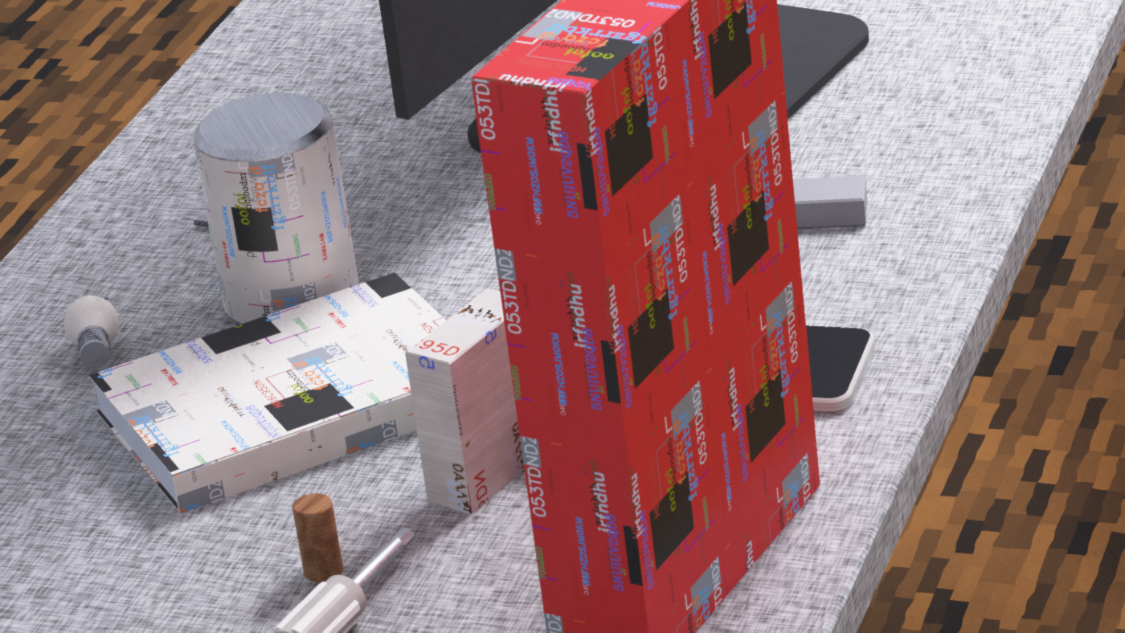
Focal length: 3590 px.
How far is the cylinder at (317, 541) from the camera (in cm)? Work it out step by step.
Actual size ≈ 4.2 cm
Opposite edges: (310, 494), (324, 580)
Size in the image = √((324 − 310)² + (580 − 494)²) = 87 px
Distance = focal length × actual size ÷ size in the image = 3590 × 4.2 ÷ 87 = 173.3 cm
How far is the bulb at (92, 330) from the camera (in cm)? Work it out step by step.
Actual size ≈ 2.8 cm
Opposite edges: (72, 342), (117, 317)
Size in the image = √((117 − 72)² + (342 − 317)²) = 51 px
Distance = focal length × actual size ÷ size in the image = 3590 × 2.8 ÷ 51 = 197.1 cm
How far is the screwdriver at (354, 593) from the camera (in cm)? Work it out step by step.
Actual size ≈ 2.0 cm
Opposite edges: (336, 575), (366, 606)
Size in the image = √((366 − 336)² + (606 − 575)²) = 43 px
Distance = focal length × actual size ÷ size in the image = 3590 × 2.0 ÷ 43 = 167.0 cm
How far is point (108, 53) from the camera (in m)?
4.477
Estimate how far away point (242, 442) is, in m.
1.780
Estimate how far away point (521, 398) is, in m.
1.557
